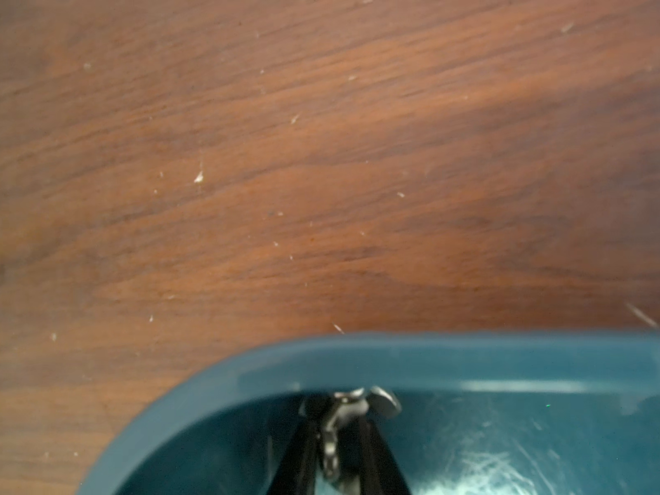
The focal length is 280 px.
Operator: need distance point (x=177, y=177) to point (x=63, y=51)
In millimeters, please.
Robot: It's about 73 millimeters.
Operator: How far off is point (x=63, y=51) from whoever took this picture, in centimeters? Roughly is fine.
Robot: Somewhere near 12 centimeters.
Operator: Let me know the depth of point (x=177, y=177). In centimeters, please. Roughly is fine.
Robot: The depth is 11 centimeters.
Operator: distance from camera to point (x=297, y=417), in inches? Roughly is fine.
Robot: It's about 4 inches away.
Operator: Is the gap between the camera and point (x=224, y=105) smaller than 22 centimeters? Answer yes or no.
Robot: yes
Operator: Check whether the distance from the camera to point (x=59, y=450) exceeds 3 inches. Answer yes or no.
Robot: yes
